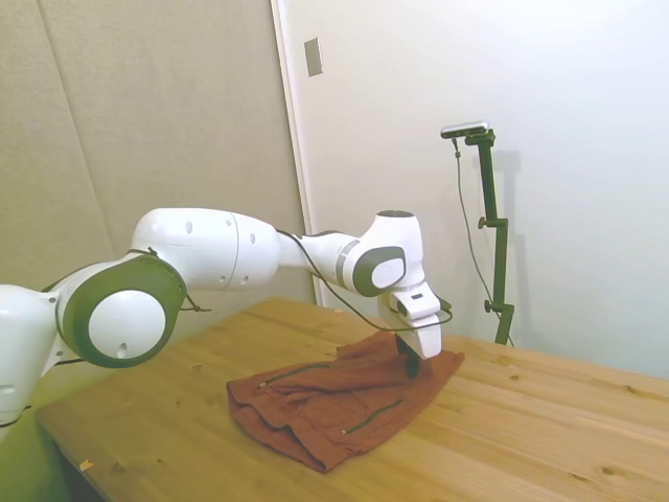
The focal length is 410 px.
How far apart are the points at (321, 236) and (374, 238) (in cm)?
11.4
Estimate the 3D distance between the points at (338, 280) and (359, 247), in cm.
7.5
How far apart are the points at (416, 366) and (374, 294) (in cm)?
23.0
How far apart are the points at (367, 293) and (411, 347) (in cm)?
18.7
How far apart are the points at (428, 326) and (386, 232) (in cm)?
18.0
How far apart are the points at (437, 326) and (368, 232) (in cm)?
20.5
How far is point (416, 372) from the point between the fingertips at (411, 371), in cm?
2.4
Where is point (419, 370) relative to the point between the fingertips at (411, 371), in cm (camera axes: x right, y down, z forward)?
1.3, -0.9, -2.3
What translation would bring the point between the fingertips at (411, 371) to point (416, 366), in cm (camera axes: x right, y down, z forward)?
0.5, -2.0, -3.2
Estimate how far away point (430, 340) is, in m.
0.716
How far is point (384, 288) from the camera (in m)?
0.677
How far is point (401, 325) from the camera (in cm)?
79.2
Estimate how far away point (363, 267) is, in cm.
65.9
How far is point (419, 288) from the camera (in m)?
0.747
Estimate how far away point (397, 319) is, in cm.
80.6
